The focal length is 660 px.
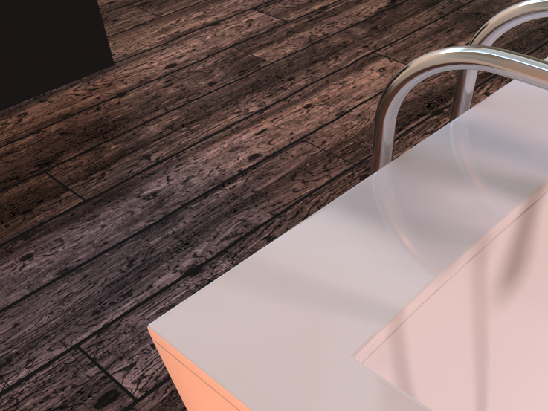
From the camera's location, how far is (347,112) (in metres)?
2.08

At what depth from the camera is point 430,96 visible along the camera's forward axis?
214 cm

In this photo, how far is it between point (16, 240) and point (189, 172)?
48 centimetres

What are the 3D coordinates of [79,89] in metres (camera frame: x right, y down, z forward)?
(-0.66, -0.39, 2.28)

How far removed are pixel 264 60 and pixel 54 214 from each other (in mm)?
998

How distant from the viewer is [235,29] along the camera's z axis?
8.57ft

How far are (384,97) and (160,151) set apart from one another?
1.37m

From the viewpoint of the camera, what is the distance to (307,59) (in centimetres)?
238

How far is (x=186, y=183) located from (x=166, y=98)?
0.49 meters

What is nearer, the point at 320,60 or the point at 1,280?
the point at 1,280

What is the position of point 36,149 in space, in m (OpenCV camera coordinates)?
(-0.70, -0.16, 1.99)

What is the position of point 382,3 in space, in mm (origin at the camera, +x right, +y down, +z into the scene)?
(455, -846, 2764)

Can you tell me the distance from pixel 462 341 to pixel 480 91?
1664 mm

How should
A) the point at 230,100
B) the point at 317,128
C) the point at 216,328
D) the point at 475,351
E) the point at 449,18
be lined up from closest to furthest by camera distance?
1. the point at 216,328
2. the point at 475,351
3. the point at 317,128
4. the point at 230,100
5. the point at 449,18

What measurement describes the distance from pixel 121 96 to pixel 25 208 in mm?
604

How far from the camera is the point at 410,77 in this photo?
2.04ft

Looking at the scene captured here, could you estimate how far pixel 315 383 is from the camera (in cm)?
49

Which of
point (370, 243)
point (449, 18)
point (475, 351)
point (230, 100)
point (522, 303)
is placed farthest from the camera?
point (449, 18)

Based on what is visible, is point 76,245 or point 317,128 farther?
point 317,128

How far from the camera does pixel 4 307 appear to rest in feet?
4.92

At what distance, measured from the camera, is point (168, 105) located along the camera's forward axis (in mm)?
2167

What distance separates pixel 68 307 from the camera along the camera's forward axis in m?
1.49

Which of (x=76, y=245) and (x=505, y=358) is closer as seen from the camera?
(x=505, y=358)
